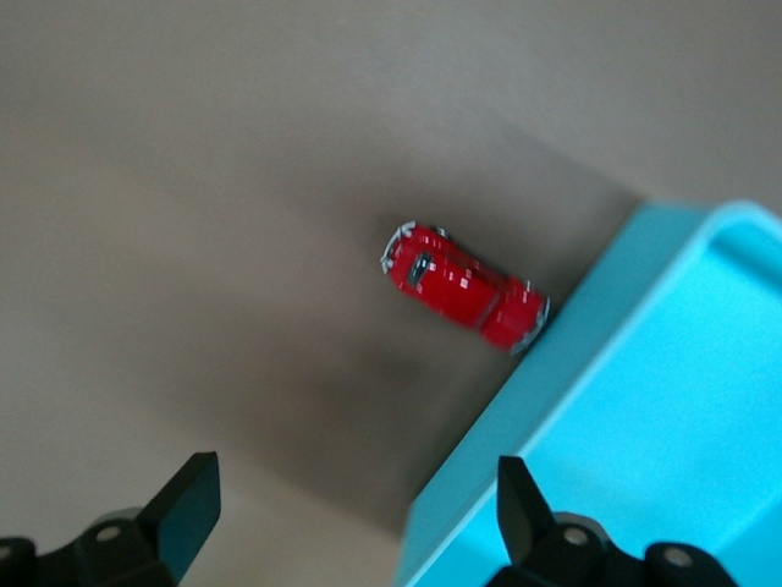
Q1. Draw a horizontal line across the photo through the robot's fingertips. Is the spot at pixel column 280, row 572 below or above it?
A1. below

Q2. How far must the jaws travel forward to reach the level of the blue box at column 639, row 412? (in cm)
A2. approx. 18 cm

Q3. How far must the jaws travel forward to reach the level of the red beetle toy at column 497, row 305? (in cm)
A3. approx. 14 cm

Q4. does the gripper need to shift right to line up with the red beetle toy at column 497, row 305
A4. yes

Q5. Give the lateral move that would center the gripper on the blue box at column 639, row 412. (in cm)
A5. right by 19 cm

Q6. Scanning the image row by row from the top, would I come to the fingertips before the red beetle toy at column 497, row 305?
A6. no

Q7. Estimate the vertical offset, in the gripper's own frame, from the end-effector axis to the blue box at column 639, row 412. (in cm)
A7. down by 5 cm

